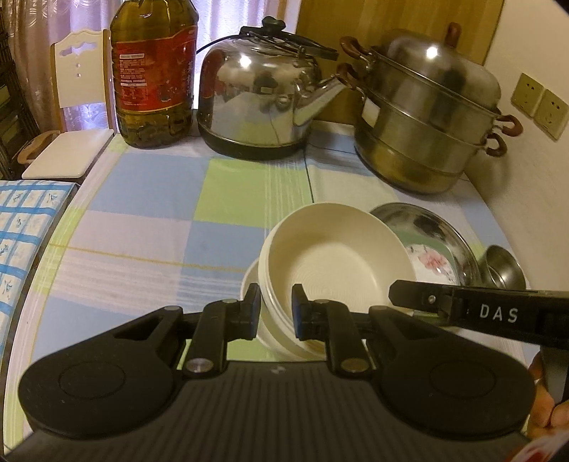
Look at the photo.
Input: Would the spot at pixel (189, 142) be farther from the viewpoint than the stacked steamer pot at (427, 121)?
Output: Yes.
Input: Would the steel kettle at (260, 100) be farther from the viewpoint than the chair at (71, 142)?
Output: No.
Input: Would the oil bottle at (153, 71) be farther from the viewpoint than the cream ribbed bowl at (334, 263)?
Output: Yes.
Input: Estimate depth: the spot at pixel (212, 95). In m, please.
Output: The spot at pixel (212, 95) sits about 0.396m away.
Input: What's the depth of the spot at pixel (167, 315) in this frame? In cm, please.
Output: Depth: 8.7cm.
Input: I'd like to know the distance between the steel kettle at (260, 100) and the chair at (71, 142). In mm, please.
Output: Straight line: 1161mm.
